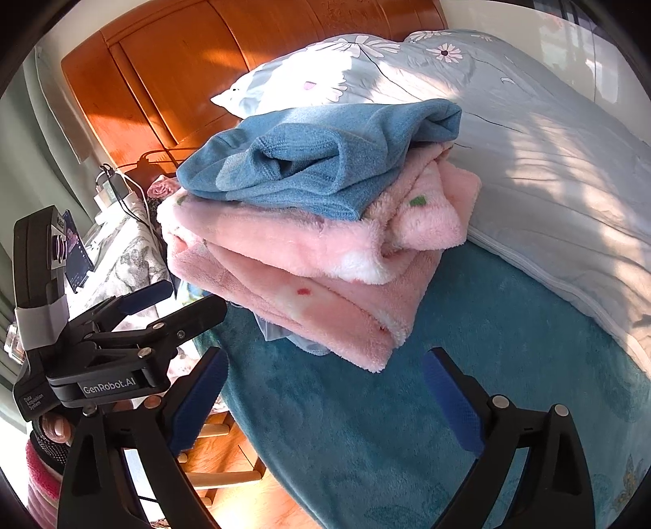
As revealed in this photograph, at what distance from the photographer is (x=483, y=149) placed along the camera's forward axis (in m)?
0.309

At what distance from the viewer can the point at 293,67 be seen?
392 millimetres

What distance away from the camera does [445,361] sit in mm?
91

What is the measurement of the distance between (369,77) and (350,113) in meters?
0.421

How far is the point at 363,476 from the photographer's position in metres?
0.145

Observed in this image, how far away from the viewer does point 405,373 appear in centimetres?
18.6

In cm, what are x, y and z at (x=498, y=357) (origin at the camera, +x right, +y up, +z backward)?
(14.9, -6.6, -16.9)

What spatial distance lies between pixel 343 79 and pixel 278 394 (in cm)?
56.7

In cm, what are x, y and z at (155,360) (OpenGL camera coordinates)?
(-7.8, -3.7, -9.2)

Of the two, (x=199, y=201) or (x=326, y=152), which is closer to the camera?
(x=326, y=152)

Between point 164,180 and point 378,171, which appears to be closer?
point 378,171

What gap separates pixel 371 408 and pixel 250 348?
0.128 m

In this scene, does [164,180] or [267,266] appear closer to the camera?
[267,266]

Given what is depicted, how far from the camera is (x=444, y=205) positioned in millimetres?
103

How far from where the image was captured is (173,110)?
0.417 meters

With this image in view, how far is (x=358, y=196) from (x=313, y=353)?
5.80 inches

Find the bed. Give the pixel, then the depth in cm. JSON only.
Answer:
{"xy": [366, 427], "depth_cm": 16.7}

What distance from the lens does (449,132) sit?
142mm
